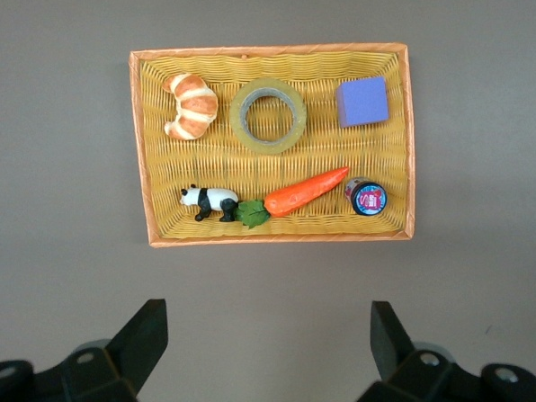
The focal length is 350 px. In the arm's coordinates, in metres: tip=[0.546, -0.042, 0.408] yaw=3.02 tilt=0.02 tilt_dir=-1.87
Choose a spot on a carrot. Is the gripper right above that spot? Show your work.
Carrot: pixel (289, 199)
Going straight down, the gripper lands at: (283, 213)
Offset right in the picture ≈ 0.008 m
Offset up in the picture ≈ 0.022 m
Picture right, in the arm's axes = (cos(yaw), sin(yaw)) = (cos(3.02), sin(3.02)) = (-0.993, 0.121)
Picture up, in the arm's axes = (-sin(yaw), cos(yaw)) = (-0.121, -0.993)
Move = offset right · picture right + offset up · picture up = 0.008 · (-0.993, 0.121) + 0.022 · (-0.121, -0.993) = (-0.011, -0.021) m
New position = tip + move = (0.546, -0.042) + (-0.011, -0.021) = (0.535, -0.063) m
Length of the move = √((-0.011)² + (-0.021)²) = 0.024 m
Lined up (within 0.02 m)? 0.024 ≥ 0.02, so no
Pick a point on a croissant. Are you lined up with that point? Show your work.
Croissant: pixel (196, 101)
Going straight down, the gripper lands at: (283, 213)
Offset right in the picture ≈ -0.121 m
Offset up in the picture ≈ 0.169 m
Picture right, in the arm's axes = (cos(yaw), sin(yaw)) = (cos(3.02), sin(3.02)) = (-0.993, 0.121)
Picture up, in the arm's axes = (-sin(yaw), cos(yaw)) = (-0.121, -0.993)
Move = offset right · picture right + offset up · picture up = -0.121 · (-0.993, 0.121) + 0.169 · (-0.121, -0.993) = (0.100, -0.182) m
New position = tip + move = (0.546, -0.042) + (0.100, -0.182) = (0.646, -0.224) m
Length of the move = √(0.100² + (-0.182)²) = 0.208 m
Lined up (within 0.02 m)? 0.208 ≥ 0.02, so no
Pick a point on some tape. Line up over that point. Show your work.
Tape: pixel (261, 87)
Going straight down, the gripper lands at: (283, 213)
Offset right in the picture ≈ -0.028 m
Offset up in the picture ≈ 0.186 m
Picture right, in the arm's axes = (cos(yaw), sin(yaw)) = (cos(3.02), sin(3.02)) = (-0.993, 0.121)
Picture up, in the arm's axes = (-sin(yaw), cos(yaw)) = (-0.121, -0.993)
Move = offset right · picture right + offset up · picture up = -0.028 · (-0.993, 0.121) + 0.186 · (-0.121, -0.993) = (0.005, -0.188) m
New position = tip + move = (0.546, -0.042) + (0.005, -0.188) = (0.551, -0.230) m
Length of the move = √(0.005² + (-0.188)²) = 0.188 m
Already lined up (within 0.02 m)? 0.188 ≥ 0.02, so no
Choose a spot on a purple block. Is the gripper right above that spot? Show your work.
Purple block: pixel (362, 101)
Going straight down, the gripper lands at: (283, 213)
Offset right in the picture ≈ 0.115 m
Offset up in the picture ≈ 0.161 m
Picture right, in the arm's axes = (cos(yaw), sin(yaw)) = (cos(3.02), sin(3.02)) = (-0.993, 0.121)
Picture up, in the arm's axes = (-sin(yaw), cos(yaw)) = (-0.121, -0.993)
Move = offset right · picture right + offset up · picture up = 0.115 · (-0.993, 0.121) + 0.161 · (-0.121, -0.993) = (-0.134, -0.146) m
New position = tip + move = (0.546, -0.042) + (-0.134, -0.146) = (0.412, -0.188) m
Length of the move = √((-0.134)² + (-0.146)²) = 0.198 m
Lined up (within 0.02 m)? 0.198 ≥ 0.02, so no
